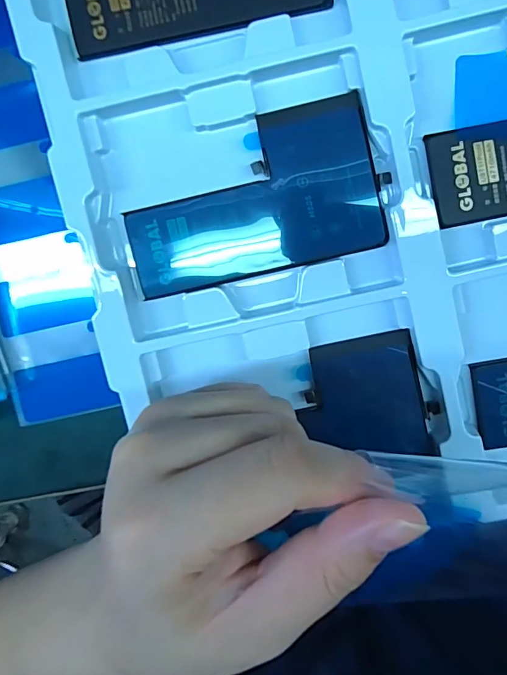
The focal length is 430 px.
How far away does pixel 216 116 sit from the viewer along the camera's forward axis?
0.565 ft

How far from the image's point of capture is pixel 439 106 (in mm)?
165

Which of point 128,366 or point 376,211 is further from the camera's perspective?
point 128,366

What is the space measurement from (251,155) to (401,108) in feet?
0.21

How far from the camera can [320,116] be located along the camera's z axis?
0.556 feet

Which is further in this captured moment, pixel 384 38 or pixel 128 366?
pixel 128 366

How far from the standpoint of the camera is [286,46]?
16.1 cm

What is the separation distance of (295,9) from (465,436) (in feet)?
0.63

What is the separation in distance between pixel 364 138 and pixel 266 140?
1.61 inches

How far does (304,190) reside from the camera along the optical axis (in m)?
0.18

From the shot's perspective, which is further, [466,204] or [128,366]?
[128,366]

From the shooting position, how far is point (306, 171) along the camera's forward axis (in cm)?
17.4

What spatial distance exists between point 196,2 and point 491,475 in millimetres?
239

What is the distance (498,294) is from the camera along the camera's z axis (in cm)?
18.2

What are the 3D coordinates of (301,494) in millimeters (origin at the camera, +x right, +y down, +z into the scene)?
(14, 41, 123)

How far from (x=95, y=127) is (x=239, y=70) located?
65 mm

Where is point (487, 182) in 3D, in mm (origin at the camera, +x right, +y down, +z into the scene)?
(98, -65, 165)

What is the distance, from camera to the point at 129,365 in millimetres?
197

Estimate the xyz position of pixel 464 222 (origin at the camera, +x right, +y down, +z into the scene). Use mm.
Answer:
(90, -49, 171)

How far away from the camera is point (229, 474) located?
0.399 feet

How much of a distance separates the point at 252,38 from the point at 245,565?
7.47 inches
